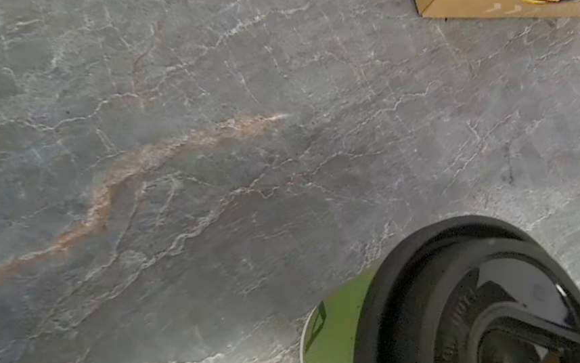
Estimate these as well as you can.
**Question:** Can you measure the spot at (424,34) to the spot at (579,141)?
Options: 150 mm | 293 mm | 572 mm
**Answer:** 150 mm

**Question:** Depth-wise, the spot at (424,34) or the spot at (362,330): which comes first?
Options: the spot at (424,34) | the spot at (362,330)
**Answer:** the spot at (362,330)

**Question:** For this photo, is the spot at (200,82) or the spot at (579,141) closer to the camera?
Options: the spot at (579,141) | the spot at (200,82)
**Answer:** the spot at (200,82)

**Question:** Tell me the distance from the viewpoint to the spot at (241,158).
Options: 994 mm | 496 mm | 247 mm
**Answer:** 247 mm

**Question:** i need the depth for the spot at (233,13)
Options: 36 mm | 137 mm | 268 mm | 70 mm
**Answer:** 268 mm

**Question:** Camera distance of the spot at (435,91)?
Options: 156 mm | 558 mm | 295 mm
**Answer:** 295 mm

